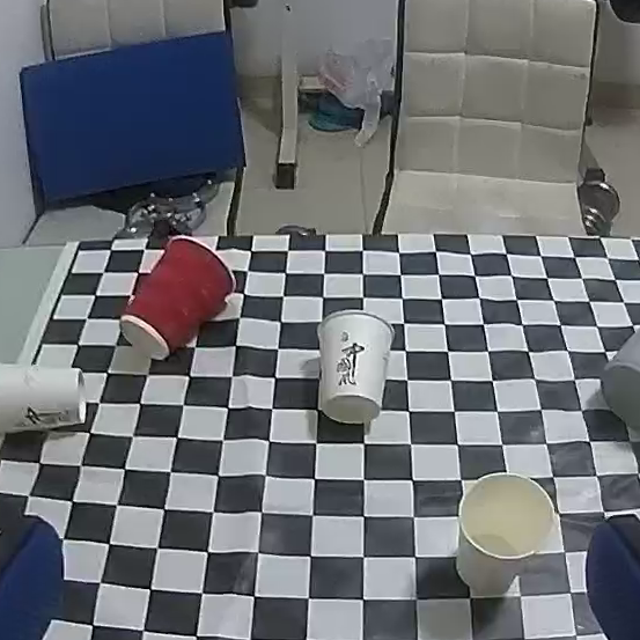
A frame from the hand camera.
If the paper cup at <358, 341> is nudged a bit to the left in the camera view, does the horizontal gap between it and the small white cup at <505, 519> shrink? -> no
Suppose a coordinate system puts the paper cup at <358, 341> at a higher x than the small white cup at <505, 519>. Toward which image side, left or right, does x increase? -> left
Were the photo printed and hung upside down on a wall, which of the red cup at <190, 284> or the small white cup at <505, 519> would be seen nearer the floor? -> the red cup
If the red cup at <190, 284> were pushed sideways toward the image's nearest edge, would it go right or left? -> left
